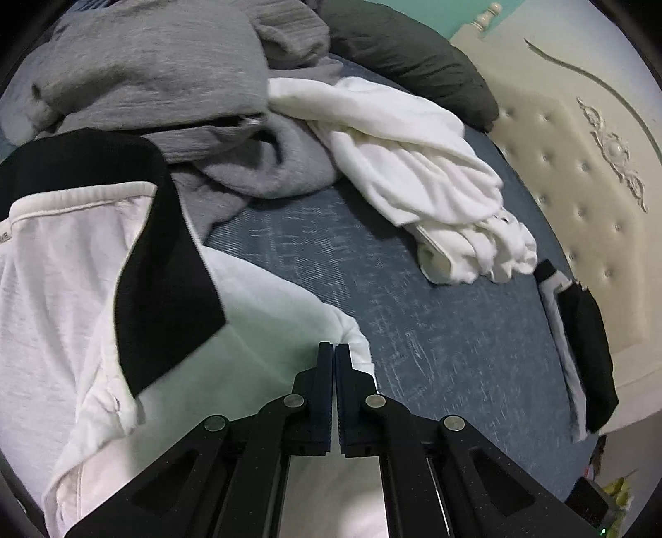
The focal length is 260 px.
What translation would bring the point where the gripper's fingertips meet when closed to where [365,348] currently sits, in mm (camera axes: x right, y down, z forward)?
(18, 2, 4)

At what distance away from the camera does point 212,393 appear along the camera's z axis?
91mm

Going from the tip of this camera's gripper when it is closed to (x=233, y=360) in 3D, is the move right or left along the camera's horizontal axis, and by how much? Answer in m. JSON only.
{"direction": "left", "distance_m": 0.043}

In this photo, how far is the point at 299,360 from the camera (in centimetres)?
11.7

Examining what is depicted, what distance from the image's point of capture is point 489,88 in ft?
1.758

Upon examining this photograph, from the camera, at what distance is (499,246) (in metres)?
0.214

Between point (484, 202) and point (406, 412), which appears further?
point (484, 202)

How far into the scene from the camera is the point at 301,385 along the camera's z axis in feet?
0.288

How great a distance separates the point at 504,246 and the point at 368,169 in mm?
157

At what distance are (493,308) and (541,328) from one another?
0.592ft

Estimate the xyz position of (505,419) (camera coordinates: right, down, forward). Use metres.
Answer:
(0.181, 0.145, 0.193)

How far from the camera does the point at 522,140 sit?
0.527 meters

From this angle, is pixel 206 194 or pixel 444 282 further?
pixel 444 282

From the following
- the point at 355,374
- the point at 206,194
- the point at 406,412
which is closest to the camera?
the point at 406,412

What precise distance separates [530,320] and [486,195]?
0.237m

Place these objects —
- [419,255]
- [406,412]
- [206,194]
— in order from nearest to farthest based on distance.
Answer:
[406,412], [206,194], [419,255]

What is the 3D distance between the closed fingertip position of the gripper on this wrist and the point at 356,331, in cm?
1.7

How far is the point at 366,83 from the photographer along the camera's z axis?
17.1cm

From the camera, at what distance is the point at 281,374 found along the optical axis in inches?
4.32

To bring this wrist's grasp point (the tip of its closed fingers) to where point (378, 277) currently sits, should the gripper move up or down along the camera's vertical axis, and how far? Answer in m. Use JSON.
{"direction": "up", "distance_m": 0.037}

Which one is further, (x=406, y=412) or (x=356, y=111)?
(x=356, y=111)

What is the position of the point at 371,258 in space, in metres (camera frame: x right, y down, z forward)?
(0.028, -0.016, 0.184)

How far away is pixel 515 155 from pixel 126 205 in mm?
889

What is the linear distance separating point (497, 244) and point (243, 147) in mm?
234

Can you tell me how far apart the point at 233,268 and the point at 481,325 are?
0.750ft

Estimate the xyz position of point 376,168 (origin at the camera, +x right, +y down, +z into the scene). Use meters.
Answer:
(0.032, -0.082, 0.171)

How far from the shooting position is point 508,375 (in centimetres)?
22.0
